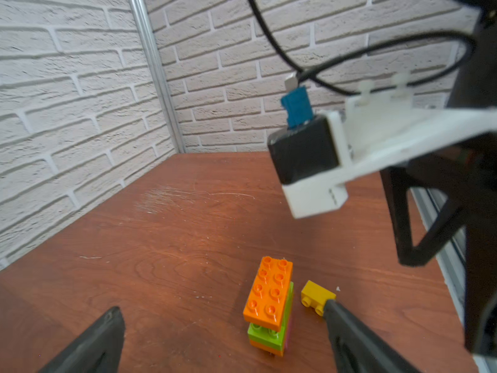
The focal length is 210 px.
To reach the orange building block at (270, 301), the hand has to go right.
